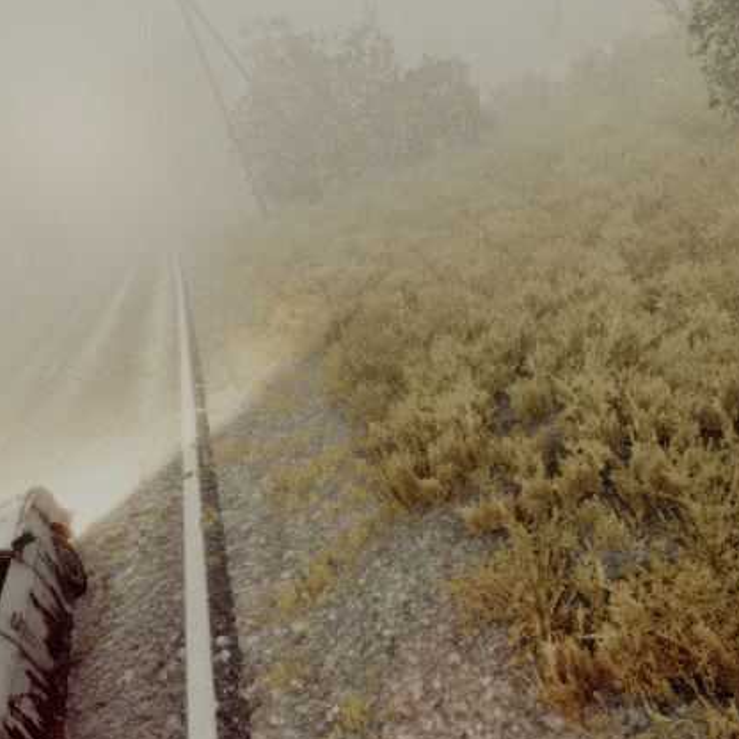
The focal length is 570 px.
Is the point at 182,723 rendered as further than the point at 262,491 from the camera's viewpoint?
No

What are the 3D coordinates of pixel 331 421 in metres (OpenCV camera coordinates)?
(-0.44, 0.57, 6.30)

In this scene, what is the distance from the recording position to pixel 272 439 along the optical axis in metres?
6.55

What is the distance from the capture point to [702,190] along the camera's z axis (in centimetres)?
691

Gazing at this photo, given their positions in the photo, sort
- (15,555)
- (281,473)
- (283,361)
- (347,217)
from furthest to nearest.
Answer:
(347,217) > (283,361) > (281,473) > (15,555)

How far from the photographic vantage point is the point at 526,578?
3.00 metres

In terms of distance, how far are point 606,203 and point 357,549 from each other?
22.7ft

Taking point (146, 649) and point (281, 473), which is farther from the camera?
point (281, 473)

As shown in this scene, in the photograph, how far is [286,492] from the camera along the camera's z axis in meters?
5.44

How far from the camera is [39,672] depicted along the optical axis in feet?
10.7

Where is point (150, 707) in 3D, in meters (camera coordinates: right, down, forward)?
(-1.38, 2.11, 3.55)

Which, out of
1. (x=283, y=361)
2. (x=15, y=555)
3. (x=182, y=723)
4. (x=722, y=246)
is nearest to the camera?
(x=182, y=723)

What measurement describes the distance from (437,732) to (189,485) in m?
3.83

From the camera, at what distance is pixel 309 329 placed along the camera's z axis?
30.3 feet

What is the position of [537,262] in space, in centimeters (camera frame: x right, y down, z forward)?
(214, -140, 742)

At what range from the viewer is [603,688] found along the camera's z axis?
9.40ft

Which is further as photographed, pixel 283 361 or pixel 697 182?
pixel 283 361

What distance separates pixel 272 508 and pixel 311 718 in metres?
2.22

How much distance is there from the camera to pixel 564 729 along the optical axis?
277 centimetres

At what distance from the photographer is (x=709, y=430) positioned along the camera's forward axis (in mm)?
4246

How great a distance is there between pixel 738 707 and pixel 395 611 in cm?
182
